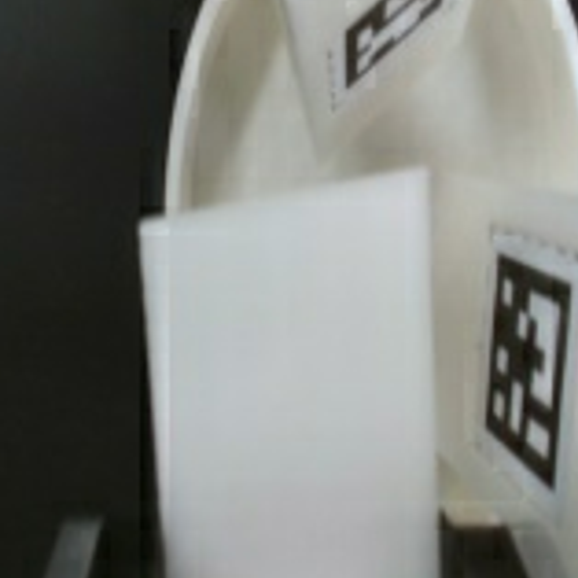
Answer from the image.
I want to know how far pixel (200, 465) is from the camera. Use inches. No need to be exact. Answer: It's roughly 3 in from the lens.
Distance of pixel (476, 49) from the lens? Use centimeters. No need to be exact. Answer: 16 cm from the camera.
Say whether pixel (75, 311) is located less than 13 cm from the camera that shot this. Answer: Nope
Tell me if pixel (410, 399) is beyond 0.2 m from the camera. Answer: Nope
